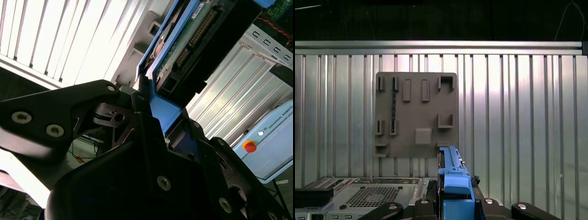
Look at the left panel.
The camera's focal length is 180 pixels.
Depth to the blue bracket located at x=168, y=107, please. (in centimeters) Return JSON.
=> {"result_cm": 13.3}
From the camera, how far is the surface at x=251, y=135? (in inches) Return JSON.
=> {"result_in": 20.5}
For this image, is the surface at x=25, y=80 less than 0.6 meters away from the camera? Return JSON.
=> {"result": false}
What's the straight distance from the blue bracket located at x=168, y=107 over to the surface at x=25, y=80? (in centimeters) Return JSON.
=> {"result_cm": 154.9}
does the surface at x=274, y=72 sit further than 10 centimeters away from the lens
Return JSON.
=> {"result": true}
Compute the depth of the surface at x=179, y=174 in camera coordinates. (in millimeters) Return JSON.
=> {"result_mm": 82}
